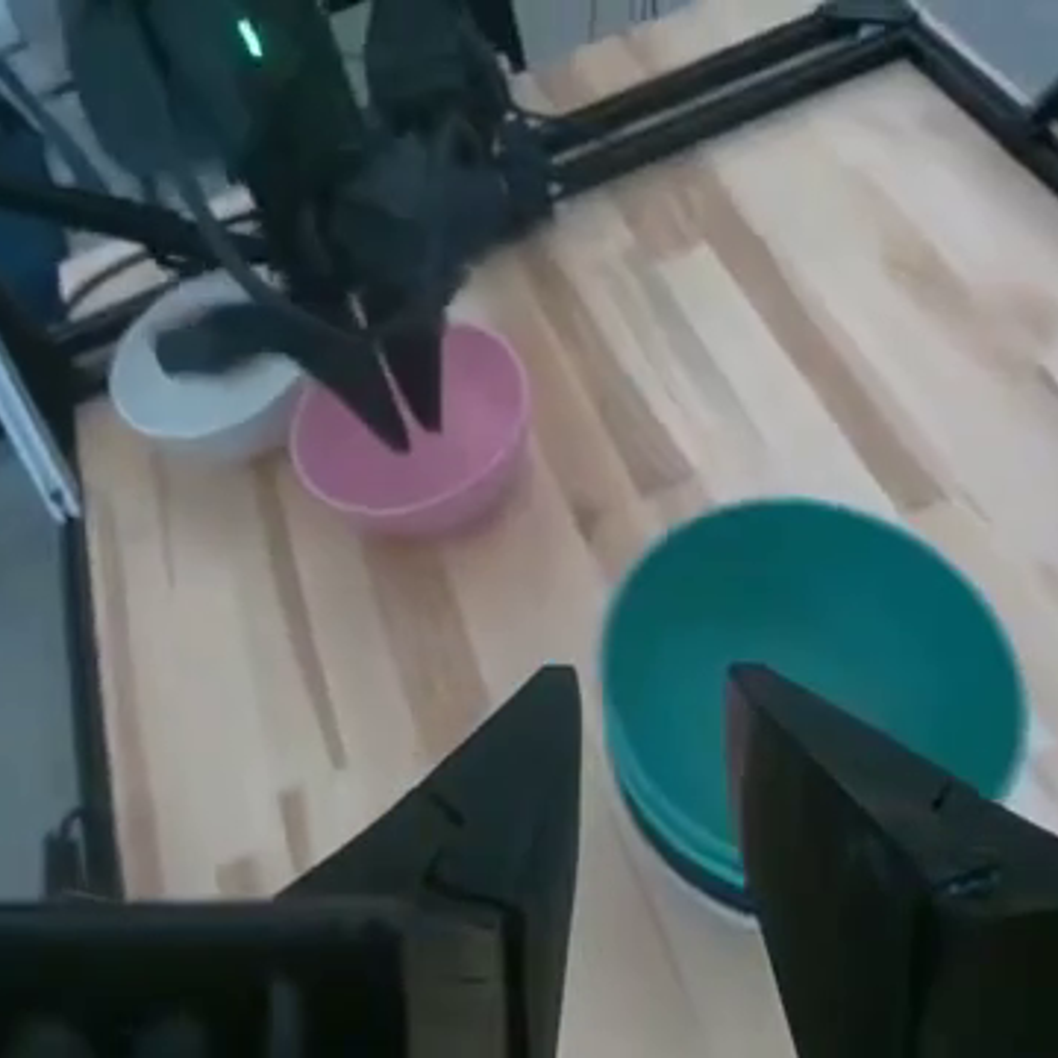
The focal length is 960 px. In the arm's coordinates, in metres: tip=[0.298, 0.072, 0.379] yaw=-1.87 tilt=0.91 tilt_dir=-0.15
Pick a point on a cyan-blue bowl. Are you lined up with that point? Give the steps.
Cyan-blue bowl: pixel (794, 586)
Spot straight below the gripper: (736, 1007)
Error right in the image ≈ 0.040 m
Error up in the image ≈ 0.147 m
Image right, in the arm's axes = (cos(yaw), sin(yaw)) = (cos(-1.87), sin(-1.87)) = (-0.295, -0.956)
Image up, in the arm's axes = (-sin(yaw), cos(yaw)) = (0.956, -0.295)
Move = error right × image right + error up × image up = 0.040 × (-0.295, -0.956) + 0.147 × (0.956, -0.295) = (0.129, -0.082) m
New position = tip + move = (0.298, 0.072) + (0.129, -0.082) = (0.427, -0.010) m
Length of the move = √(0.129² + (-0.082)²) = 0.153 m
Lined up (within 0.02 m)? 0.153 ≥ 0.02, so no
